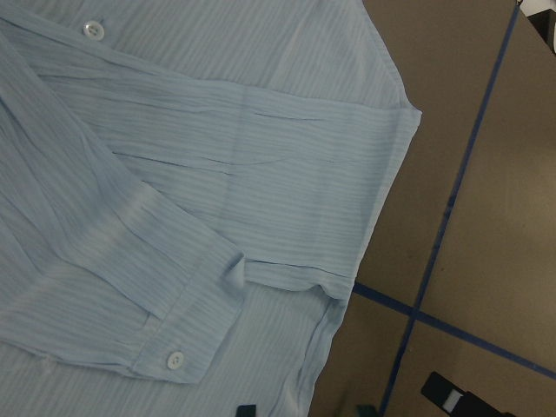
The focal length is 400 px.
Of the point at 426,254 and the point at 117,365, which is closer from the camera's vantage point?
the point at 117,365

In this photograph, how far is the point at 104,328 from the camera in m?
0.261

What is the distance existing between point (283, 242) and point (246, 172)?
65mm

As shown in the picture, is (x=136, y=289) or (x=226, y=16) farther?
(x=226, y=16)

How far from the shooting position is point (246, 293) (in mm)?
316

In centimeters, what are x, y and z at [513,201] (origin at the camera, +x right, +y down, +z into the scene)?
(30.3, -1.3, 52.0)

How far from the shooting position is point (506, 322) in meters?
0.523

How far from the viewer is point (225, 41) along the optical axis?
301mm

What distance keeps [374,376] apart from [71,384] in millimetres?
274

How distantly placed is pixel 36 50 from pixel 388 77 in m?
0.294

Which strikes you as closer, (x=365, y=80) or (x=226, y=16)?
(x=226, y=16)

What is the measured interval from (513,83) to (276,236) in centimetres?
39.2

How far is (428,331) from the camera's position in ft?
1.445

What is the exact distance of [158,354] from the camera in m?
0.279

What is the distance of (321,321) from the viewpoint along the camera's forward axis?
35.7 centimetres

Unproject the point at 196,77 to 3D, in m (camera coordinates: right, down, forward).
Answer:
(-0.059, -0.096, 0.291)

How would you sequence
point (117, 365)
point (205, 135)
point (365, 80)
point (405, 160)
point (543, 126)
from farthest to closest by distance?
point (543, 126), point (405, 160), point (365, 80), point (205, 135), point (117, 365)

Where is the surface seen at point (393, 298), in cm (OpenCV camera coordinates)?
(11.6, 8.9, 40.9)

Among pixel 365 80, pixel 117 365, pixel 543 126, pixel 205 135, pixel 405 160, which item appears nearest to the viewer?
pixel 117 365

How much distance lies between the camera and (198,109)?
0.292m

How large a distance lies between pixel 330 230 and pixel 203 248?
0.379 ft

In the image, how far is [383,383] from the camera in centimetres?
40.7

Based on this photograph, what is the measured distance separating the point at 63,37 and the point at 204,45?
0.302 feet
